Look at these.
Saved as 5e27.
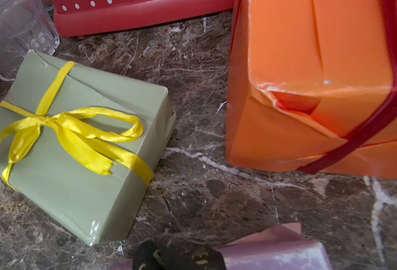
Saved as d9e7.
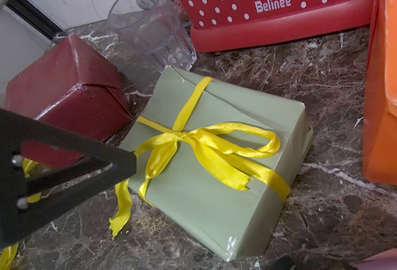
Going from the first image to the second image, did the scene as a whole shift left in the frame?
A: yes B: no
B
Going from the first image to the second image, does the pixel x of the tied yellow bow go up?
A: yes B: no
A
